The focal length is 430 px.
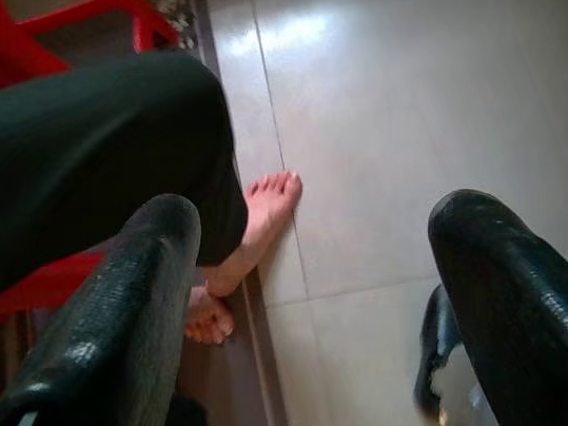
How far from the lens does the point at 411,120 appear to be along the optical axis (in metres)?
0.739

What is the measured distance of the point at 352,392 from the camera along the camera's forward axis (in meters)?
0.670

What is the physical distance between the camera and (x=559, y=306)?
0.060 m

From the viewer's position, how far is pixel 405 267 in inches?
27.00

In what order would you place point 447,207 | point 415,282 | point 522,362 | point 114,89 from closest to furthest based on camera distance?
point 522,362
point 447,207
point 114,89
point 415,282

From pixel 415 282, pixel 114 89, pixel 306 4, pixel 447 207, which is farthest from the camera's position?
pixel 306 4

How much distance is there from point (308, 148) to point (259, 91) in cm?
15.4

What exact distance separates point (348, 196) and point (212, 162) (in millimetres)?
436

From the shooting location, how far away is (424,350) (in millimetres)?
627

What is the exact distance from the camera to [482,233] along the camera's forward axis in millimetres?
81

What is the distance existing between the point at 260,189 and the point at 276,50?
0.944 feet

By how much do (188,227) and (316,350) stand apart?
64.4 cm

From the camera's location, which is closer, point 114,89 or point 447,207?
point 447,207

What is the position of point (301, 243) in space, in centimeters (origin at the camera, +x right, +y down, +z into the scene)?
(3.2, 5.1, 73.3)

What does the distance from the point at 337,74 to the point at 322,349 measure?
488 mm

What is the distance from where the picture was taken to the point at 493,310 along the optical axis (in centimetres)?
7.4

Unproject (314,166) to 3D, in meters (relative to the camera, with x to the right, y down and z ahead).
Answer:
(0.055, -0.084, 0.755)

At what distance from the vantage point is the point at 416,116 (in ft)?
2.425

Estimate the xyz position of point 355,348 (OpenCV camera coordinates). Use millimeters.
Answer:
(114, 214, 679)

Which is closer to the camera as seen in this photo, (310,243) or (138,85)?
(138,85)

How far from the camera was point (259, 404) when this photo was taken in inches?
27.86

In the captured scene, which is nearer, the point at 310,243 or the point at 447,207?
the point at 447,207

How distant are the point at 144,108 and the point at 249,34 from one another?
0.651m
